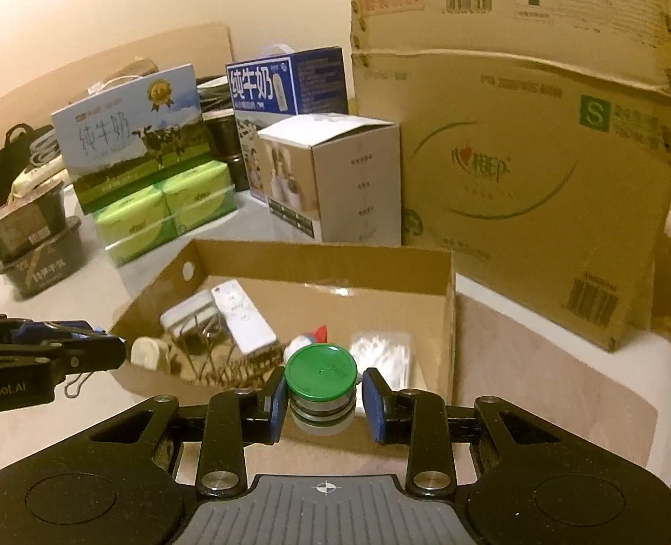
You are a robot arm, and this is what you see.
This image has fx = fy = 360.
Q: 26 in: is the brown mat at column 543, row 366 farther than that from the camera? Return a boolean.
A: False
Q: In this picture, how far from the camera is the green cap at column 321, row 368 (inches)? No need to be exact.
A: Roughly 5 in
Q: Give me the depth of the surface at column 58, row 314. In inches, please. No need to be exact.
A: Roughly 18 in
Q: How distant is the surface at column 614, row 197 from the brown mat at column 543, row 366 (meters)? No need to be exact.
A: Roughly 0.18 m
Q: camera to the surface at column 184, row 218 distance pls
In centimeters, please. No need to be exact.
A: Roughly 61 cm
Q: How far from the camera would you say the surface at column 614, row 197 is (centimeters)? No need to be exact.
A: Roughly 25 cm
